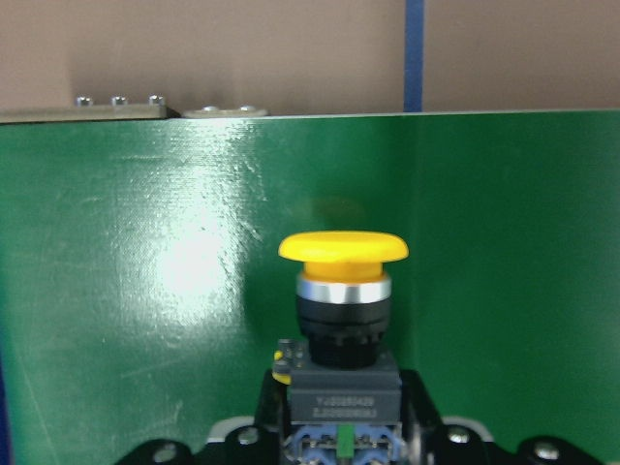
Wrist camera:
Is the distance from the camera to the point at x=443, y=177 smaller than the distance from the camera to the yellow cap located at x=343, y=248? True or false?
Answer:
False.
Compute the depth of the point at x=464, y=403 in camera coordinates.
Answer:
0.192m.
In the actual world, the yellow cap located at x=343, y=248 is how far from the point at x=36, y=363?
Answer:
0.142m.
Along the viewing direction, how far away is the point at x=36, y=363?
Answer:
0.187m.
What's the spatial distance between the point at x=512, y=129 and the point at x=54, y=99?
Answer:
0.227m.
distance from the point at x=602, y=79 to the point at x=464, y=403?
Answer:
0.188m.
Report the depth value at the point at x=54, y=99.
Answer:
0.238m.
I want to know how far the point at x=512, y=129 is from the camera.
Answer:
0.179m.
